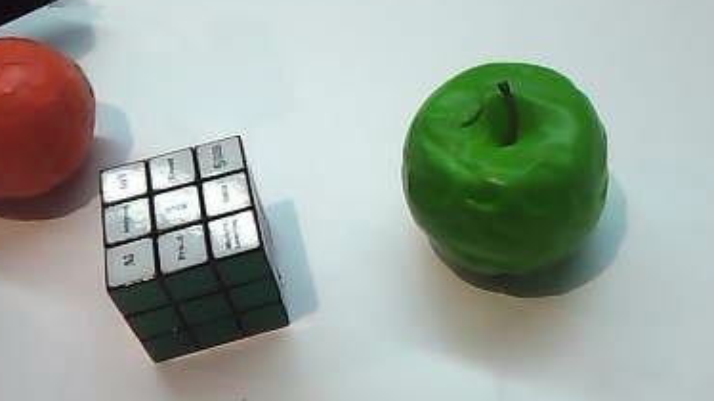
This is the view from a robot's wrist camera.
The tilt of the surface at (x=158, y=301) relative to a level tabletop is 88 deg.
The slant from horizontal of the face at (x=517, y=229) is 76 deg.
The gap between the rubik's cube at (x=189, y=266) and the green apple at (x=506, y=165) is 5.4 centimetres.
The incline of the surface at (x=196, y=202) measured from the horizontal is 1 deg.
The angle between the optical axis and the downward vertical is 36 deg.
